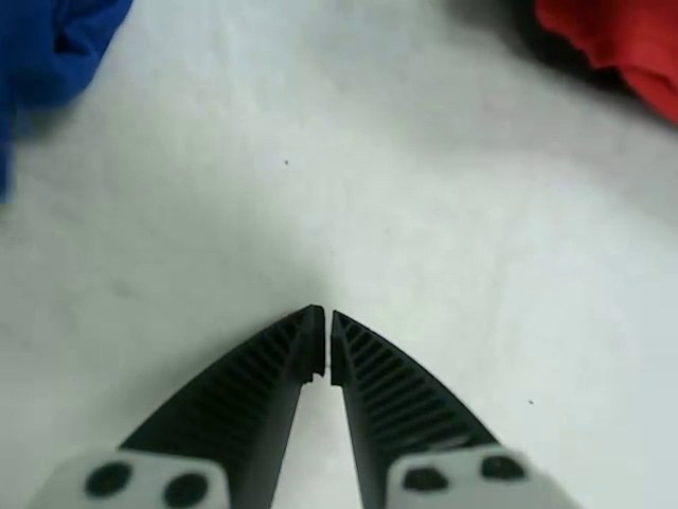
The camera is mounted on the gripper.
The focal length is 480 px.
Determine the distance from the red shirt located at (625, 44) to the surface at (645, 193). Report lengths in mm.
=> Somewhere around 62 millimeters.
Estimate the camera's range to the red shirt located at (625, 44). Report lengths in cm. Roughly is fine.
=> 9 centimeters.
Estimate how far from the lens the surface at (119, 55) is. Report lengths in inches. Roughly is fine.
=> 5 inches.
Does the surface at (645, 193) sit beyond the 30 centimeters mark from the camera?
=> No
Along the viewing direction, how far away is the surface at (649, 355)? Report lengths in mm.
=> 142 millimeters.
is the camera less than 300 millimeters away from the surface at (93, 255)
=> Yes
